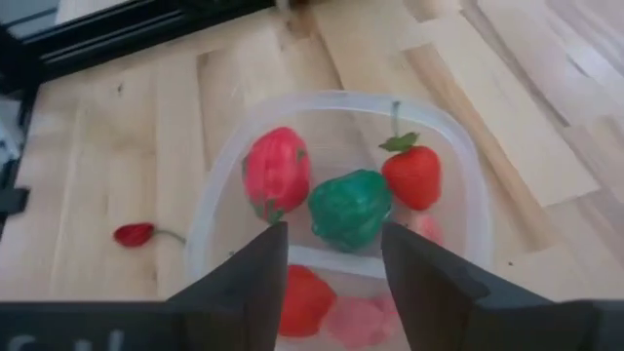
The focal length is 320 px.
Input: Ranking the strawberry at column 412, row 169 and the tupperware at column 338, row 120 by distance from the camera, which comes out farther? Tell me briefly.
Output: The tupperware is deeper.
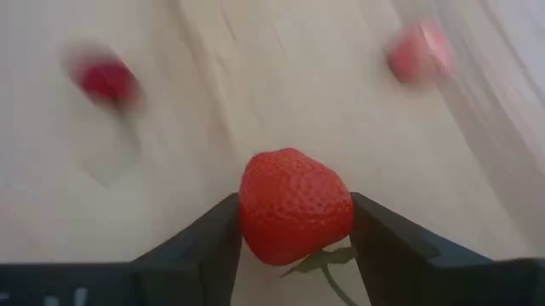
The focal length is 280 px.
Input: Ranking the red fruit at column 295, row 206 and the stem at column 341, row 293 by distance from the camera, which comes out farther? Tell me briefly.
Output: The stem is deeper.
